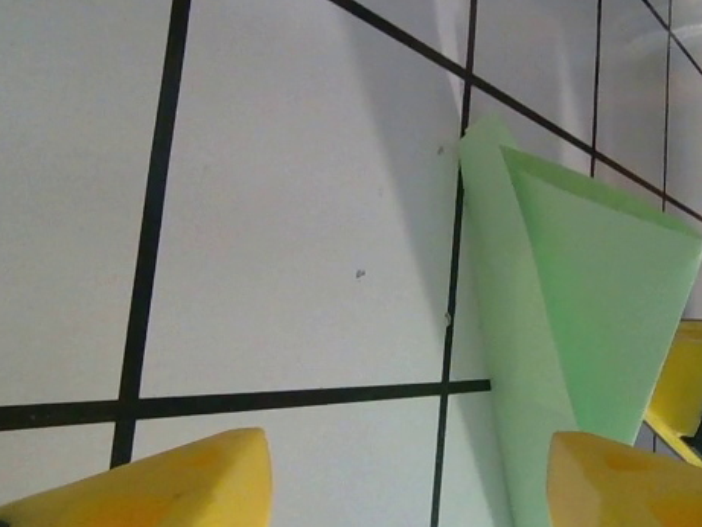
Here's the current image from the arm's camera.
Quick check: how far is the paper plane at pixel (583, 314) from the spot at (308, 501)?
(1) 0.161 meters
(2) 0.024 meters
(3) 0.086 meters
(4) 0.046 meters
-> 3
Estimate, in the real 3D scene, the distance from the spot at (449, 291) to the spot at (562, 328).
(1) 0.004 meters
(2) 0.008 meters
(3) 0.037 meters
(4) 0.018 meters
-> 3
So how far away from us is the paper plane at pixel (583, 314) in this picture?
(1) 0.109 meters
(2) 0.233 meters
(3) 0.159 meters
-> 3
